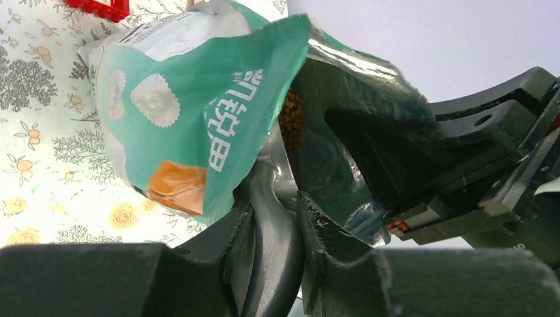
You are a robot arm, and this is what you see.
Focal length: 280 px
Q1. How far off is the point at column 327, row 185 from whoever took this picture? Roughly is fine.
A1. about 237 mm

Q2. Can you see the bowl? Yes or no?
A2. no

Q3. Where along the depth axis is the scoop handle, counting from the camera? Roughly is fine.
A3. about 100 mm

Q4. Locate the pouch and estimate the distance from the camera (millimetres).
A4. column 218, row 112, 143 mm

